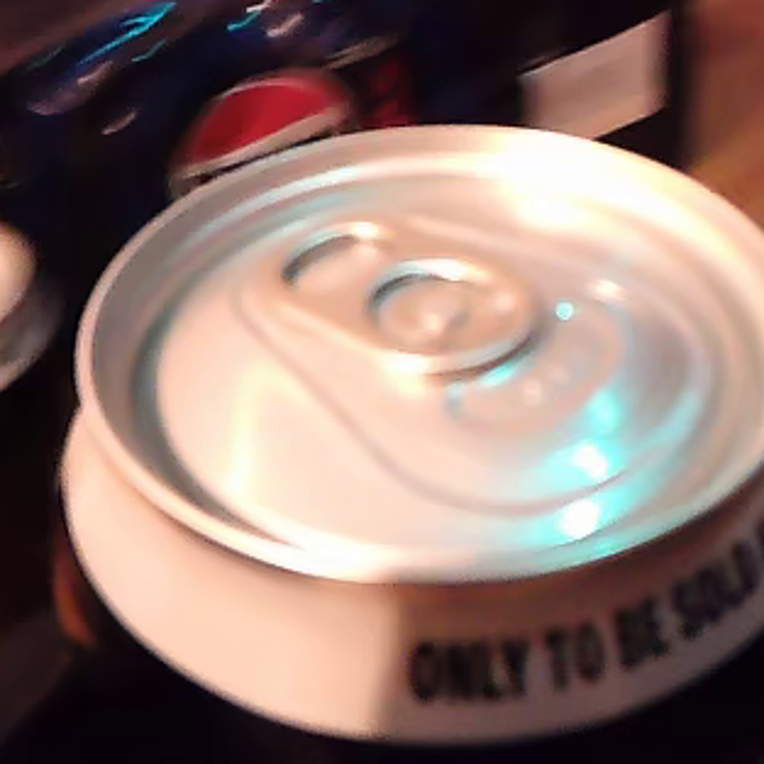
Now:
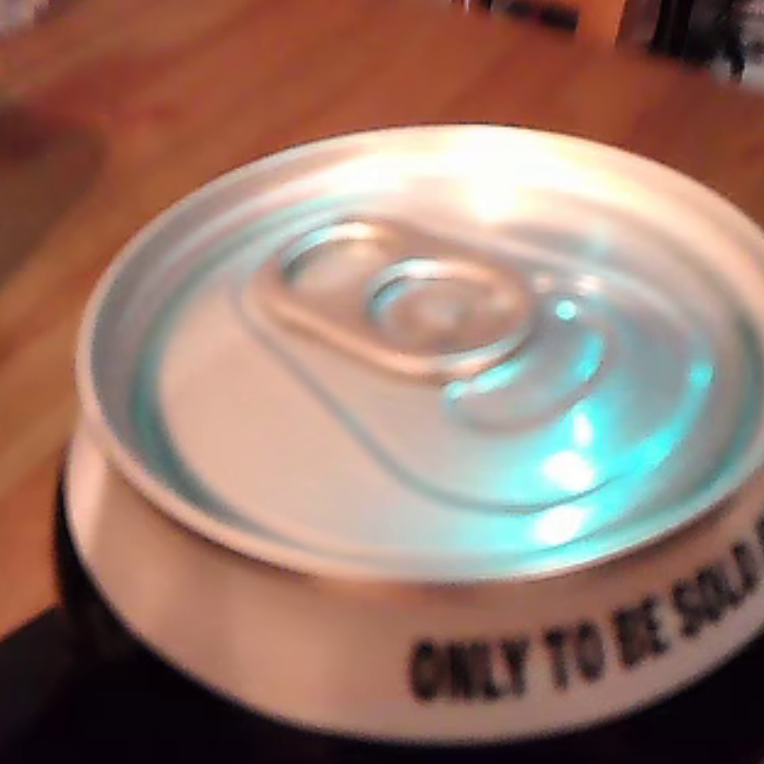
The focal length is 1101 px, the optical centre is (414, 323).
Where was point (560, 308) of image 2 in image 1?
moved
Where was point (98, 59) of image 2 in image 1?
out of view
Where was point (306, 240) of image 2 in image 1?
moved
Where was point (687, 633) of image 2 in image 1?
moved
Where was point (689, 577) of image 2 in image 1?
moved
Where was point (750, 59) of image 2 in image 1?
out of view
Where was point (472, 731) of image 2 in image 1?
moved
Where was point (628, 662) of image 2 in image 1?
moved
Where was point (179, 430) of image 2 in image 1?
moved
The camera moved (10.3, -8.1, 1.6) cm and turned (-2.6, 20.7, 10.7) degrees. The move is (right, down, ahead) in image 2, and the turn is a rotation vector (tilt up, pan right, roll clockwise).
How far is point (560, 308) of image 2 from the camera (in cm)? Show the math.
Match in image 1: it moved, so can't triangulate
Estimated depth ~ 9.2 cm
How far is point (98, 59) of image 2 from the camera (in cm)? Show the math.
Match in image 1: out of view, so can't triangulate
Estimated depth ~ 60.0 cm
